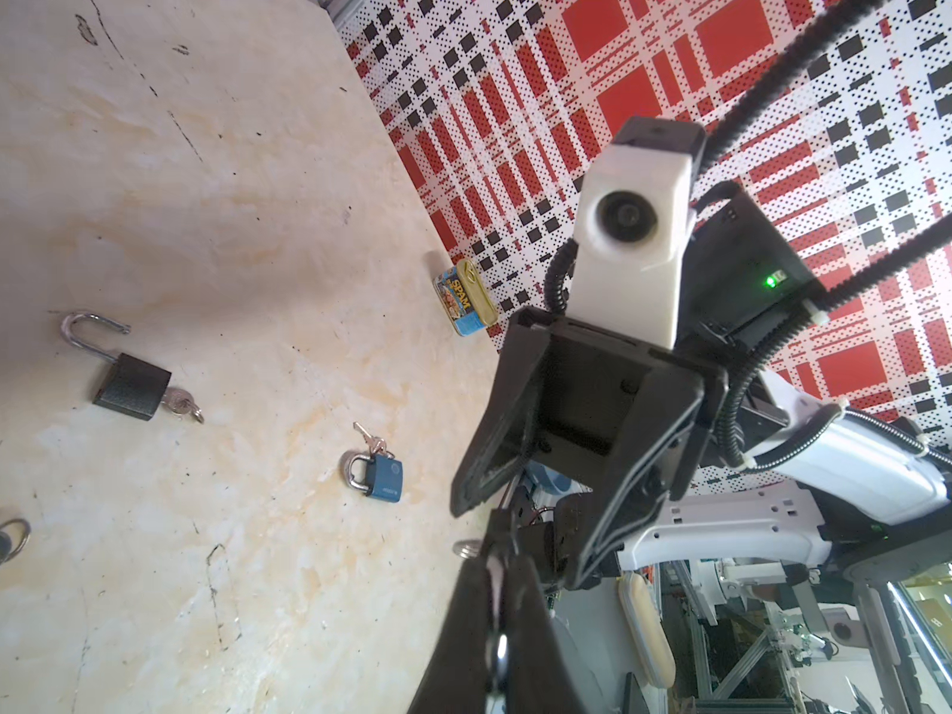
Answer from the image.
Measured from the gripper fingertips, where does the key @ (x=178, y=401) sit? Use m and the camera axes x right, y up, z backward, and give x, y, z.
(-0.211, 0.020, -0.175)
